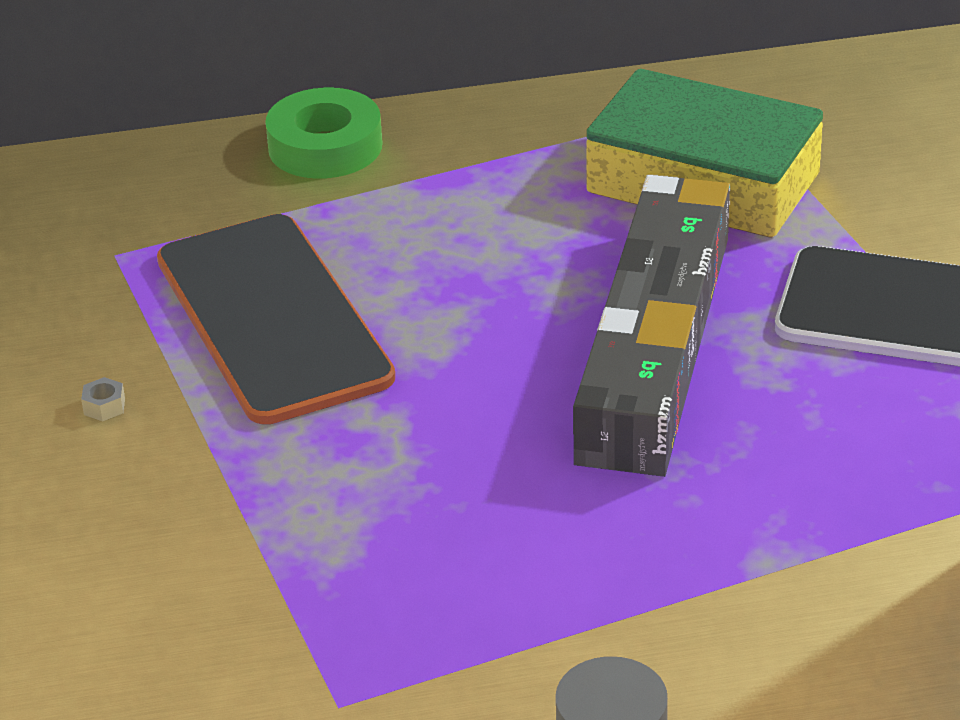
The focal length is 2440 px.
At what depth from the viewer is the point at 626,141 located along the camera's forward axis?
129.9cm

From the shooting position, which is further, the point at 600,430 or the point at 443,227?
the point at 443,227

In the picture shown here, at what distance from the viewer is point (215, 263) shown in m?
1.28

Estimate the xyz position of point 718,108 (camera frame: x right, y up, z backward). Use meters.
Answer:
(0.129, 0.136, -1.320)

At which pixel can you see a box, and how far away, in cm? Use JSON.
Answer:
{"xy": [652, 327], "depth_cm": 117.5}

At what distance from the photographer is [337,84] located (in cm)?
163.7

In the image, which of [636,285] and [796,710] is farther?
[636,285]

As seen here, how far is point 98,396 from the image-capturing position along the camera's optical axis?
120.3 centimetres

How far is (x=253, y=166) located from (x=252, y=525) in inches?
11.83

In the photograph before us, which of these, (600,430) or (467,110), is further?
(467,110)

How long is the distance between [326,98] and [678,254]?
0.26m

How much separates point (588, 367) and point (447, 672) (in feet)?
0.58

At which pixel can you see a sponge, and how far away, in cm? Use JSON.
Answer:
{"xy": [706, 145], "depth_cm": 129.2}

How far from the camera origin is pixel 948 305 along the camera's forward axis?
4.031 feet

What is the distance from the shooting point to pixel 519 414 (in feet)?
3.89

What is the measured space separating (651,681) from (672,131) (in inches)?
15.73

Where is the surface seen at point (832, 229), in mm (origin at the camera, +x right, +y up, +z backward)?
(187, 69, -1298)

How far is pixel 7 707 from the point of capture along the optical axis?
1.04 m

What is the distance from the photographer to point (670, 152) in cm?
128.9
